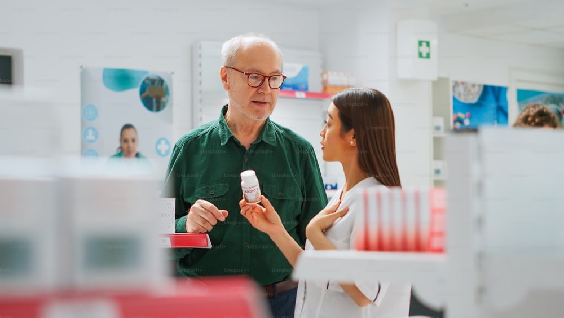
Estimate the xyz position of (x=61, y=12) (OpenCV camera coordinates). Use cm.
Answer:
(-193, -128, 563)

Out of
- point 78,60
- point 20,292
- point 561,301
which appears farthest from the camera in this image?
point 78,60

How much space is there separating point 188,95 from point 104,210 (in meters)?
5.37

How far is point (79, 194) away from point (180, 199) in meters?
1.78

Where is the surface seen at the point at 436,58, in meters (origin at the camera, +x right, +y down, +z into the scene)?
(1.57, -1.02, 6.54)

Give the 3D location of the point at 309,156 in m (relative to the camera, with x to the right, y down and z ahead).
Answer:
(0.12, -0.01, 2.79)

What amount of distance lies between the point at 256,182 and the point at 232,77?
28.4 inches

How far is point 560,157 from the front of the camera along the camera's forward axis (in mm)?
1242

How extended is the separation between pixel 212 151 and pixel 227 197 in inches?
8.2

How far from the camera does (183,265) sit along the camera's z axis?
8.75 feet

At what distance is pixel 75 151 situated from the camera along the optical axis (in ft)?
18.4

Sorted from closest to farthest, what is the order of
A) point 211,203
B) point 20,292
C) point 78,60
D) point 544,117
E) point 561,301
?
point 20,292 → point 561,301 → point 211,203 → point 544,117 → point 78,60

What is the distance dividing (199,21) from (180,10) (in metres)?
0.22

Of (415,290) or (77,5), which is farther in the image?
(77,5)

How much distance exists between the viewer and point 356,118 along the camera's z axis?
7.02ft

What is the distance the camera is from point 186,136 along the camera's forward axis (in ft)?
9.06

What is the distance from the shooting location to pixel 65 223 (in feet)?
3.06

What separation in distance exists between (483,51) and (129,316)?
7.36 m

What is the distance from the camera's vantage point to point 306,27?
709 cm

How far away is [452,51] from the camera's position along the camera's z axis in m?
7.31

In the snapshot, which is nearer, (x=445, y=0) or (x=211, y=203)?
(x=211, y=203)

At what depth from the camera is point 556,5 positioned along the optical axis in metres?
6.36
